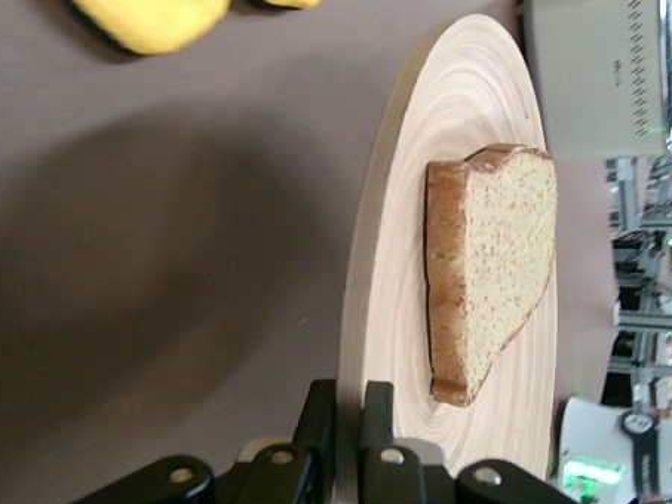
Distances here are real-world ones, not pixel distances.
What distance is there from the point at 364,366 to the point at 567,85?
687mm

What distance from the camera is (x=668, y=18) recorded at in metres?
0.629

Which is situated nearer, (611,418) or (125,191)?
(125,191)

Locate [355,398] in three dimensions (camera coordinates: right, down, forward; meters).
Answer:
(0.005, 0.037, 0.151)

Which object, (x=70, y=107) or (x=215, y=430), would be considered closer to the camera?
(x=70, y=107)

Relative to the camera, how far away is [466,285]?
8.09 inches

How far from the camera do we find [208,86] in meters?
0.285

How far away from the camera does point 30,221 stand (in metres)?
0.217

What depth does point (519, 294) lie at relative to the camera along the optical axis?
25.2cm

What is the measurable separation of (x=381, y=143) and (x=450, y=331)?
0.082 metres

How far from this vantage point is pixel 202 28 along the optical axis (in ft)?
0.844

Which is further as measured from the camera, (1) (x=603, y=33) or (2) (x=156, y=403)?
(1) (x=603, y=33)

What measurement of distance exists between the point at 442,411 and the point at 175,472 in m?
0.143

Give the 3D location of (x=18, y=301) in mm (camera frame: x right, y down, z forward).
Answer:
(-112, 17, 214)

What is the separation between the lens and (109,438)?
0.245 m

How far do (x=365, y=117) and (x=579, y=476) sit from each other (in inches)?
28.83

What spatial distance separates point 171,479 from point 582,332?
1074 mm

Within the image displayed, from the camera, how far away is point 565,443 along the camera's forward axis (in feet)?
2.935

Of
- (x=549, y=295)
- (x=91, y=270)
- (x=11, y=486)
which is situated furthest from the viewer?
(x=549, y=295)

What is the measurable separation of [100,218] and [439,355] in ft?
0.477

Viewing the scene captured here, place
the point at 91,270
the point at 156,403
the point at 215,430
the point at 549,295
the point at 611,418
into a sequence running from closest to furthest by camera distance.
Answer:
1. the point at 91,270
2. the point at 156,403
3. the point at 215,430
4. the point at 549,295
5. the point at 611,418

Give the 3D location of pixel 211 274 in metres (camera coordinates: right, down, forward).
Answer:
(-0.060, 0.011, 0.289)

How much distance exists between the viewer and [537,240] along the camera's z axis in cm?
26.3
